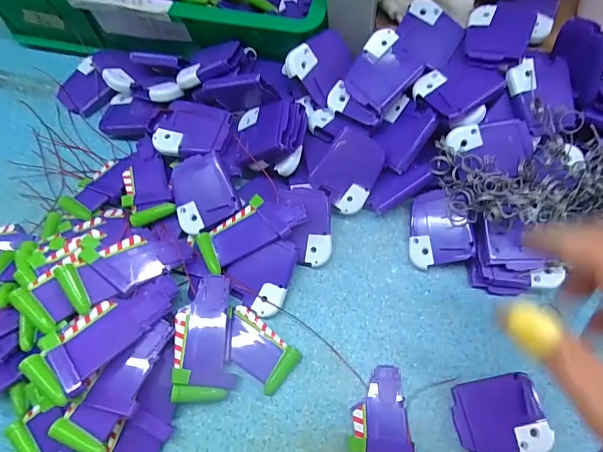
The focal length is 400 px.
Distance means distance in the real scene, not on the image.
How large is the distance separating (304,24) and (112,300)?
27.0 cm

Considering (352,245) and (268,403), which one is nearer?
(268,403)

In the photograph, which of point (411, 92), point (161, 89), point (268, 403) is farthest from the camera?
point (161, 89)

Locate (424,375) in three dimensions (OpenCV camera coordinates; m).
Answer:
(0.094, 0.114, 0.297)

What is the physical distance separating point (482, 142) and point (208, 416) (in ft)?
0.98

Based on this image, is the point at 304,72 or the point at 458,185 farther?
the point at 304,72

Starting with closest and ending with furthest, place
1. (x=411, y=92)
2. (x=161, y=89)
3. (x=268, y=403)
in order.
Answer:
(x=268, y=403)
(x=411, y=92)
(x=161, y=89)

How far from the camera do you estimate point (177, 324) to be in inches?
11.84

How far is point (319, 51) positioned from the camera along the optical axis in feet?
1.13

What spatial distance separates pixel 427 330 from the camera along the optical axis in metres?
0.31

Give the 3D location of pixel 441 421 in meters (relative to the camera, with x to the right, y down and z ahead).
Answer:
(0.103, 0.143, 0.284)

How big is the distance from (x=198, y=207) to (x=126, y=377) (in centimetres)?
13.5

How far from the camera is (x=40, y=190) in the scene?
383 millimetres

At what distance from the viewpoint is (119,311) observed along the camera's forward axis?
294 mm

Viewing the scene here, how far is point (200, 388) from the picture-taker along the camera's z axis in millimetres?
292

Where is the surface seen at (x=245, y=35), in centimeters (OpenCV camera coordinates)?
(-5.1, -17.7, 37.4)

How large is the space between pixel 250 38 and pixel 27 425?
350 millimetres

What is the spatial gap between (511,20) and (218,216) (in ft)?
0.95

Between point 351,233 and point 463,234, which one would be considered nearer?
point 463,234

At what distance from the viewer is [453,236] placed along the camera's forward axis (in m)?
0.31

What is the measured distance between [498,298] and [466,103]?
0.16 m

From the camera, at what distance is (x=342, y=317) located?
0.32 metres

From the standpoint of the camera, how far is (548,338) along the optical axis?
16.9 centimetres
